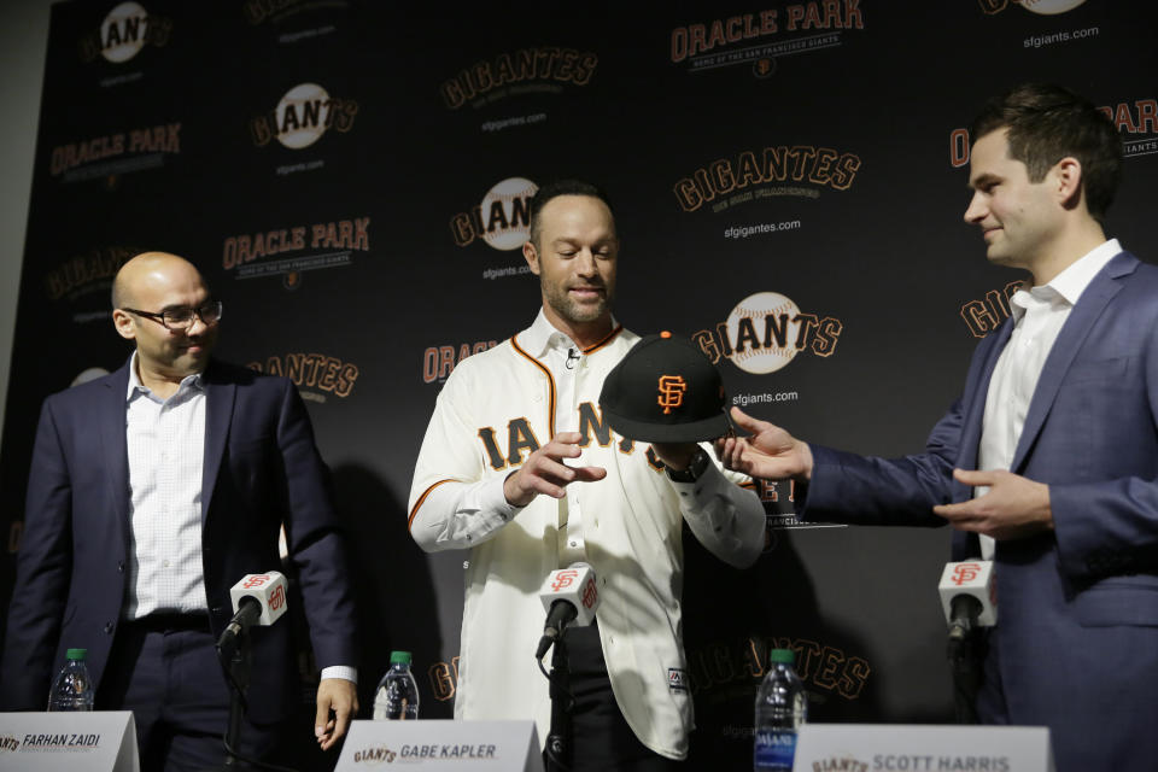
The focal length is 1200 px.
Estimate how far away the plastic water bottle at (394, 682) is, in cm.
341.2
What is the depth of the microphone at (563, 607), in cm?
230.5
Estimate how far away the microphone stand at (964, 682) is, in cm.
201.6
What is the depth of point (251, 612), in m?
2.586
